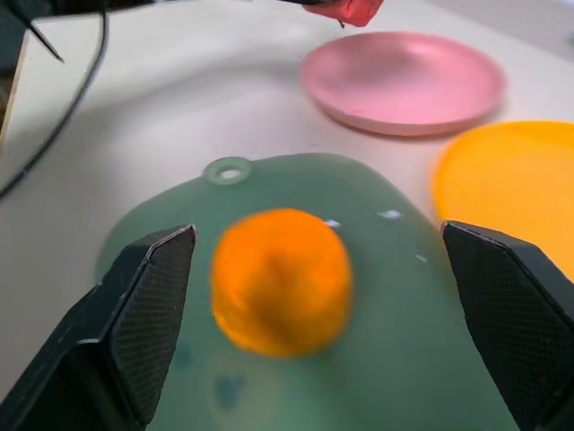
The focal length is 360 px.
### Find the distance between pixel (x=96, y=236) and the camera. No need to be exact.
24cm from the camera.

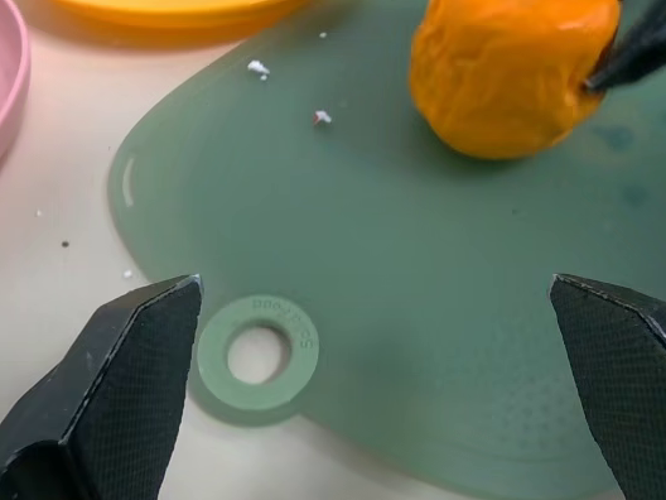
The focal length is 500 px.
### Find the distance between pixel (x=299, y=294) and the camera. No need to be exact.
16cm from the camera.

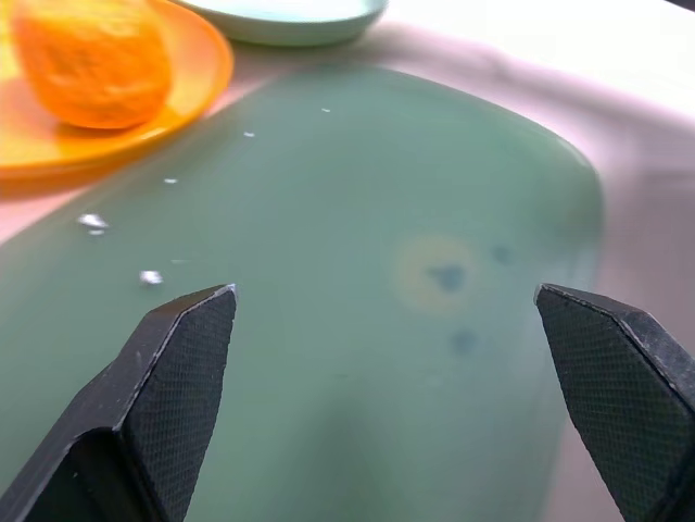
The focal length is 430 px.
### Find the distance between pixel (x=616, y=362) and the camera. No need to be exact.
7cm from the camera.

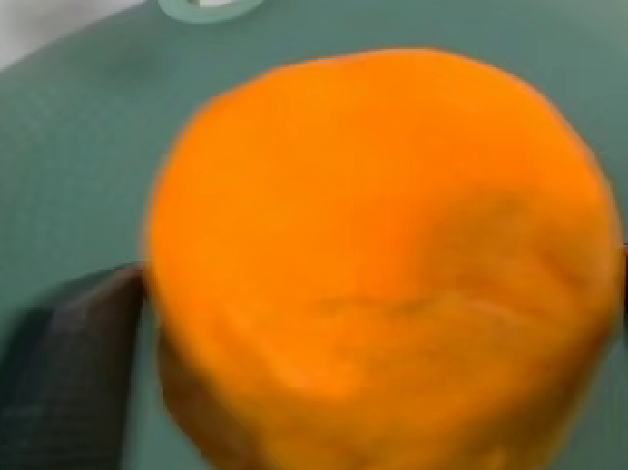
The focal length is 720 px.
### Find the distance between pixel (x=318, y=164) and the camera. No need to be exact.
9cm from the camera.

